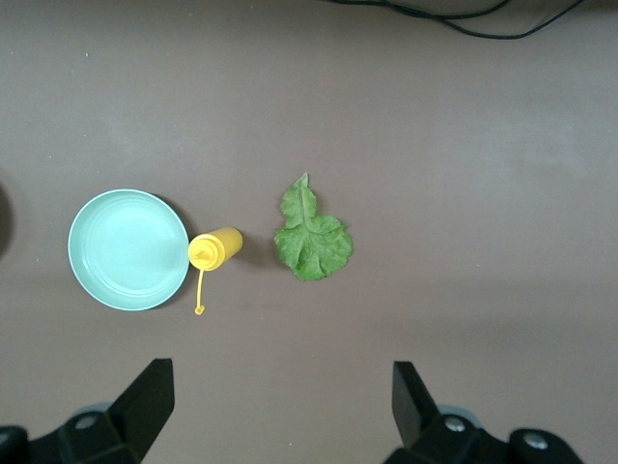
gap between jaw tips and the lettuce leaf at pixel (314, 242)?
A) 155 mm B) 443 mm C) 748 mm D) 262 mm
B) 443 mm
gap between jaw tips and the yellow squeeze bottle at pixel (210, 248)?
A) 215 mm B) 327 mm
B) 327 mm
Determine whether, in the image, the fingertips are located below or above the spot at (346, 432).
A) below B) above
B) above
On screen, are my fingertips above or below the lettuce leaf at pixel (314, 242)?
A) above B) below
B) below
